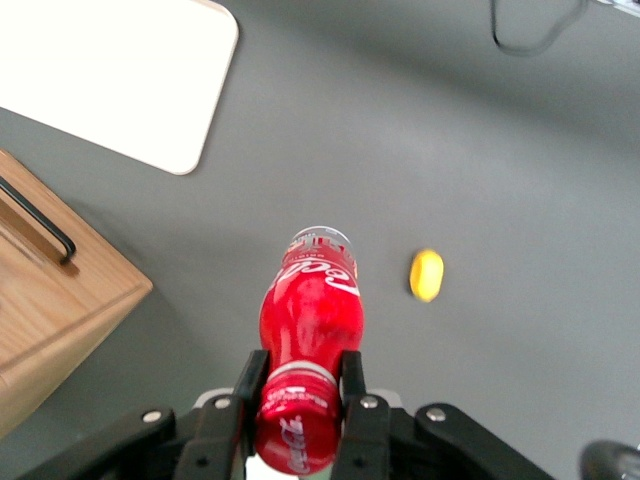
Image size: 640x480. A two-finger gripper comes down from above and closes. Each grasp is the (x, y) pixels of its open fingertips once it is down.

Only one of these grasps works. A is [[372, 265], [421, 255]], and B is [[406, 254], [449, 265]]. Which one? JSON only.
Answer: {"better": "B", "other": "finger_hits_object"}

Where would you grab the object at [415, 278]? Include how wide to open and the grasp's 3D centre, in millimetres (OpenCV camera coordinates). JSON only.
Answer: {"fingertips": [[403, 259], [444, 287]], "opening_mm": 88, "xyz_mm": [170, 57, 660]}

